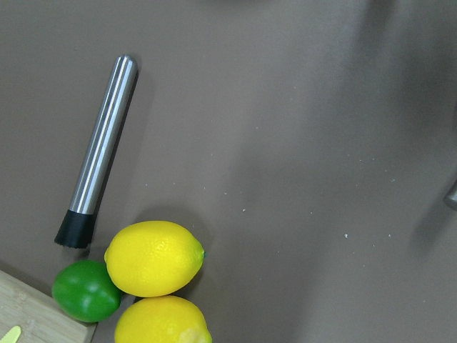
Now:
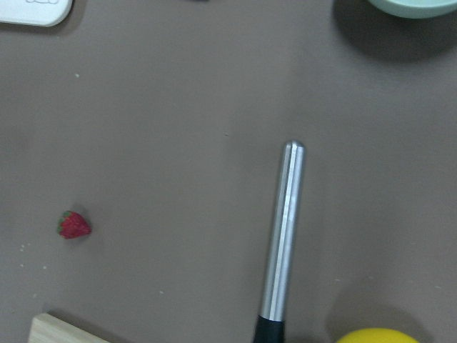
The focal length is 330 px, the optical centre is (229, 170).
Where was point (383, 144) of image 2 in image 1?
[202, 68]
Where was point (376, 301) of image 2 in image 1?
[175, 204]
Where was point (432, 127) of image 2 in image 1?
[242, 56]
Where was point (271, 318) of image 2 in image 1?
[78, 211]
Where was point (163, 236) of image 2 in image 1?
[6, 139]
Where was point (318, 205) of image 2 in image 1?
[142, 117]
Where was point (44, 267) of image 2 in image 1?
out of view
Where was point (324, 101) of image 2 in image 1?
[161, 26]
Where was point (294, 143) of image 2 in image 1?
[126, 57]
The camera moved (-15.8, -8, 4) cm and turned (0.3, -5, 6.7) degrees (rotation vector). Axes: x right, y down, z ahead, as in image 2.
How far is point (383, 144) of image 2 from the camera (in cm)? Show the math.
In image 1: (202, 68)
Lens distortion: small
Corrected for the turn = (202, 68) rotated by (-0.3, 5, -6.7) degrees = (219, 73)
Shift in x = 219 - 383 = -164 px
Pixels from centre = 219 - 229 = -10 px
Depth = (focal length * move right - pixels from centre * move ahead) / shift = (330 * (-15.8) - (-10) * 4) / (-164) = (-5214 - (-40)) / (-164) = -5174 / (-164) = 31.5 cm
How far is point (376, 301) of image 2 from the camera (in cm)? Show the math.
In image 1: (175, 204)
Lens distortion: small
Corrected for the turn = (175, 204) rotated by (-0.3, 5, -6.7) degrees = (209, 210)
Shift in x = 209 - 376 = -167 px
Pixels from centre = 209 - 229 = -20 px
Depth = (focal length * move right - pixels from centre * move ahead) / shift = (330 * (-15.8) - (-20) * 4) / (-167) = (-5214 - (-80)) / (-167) = -5134 / (-167) = 30.7 cm
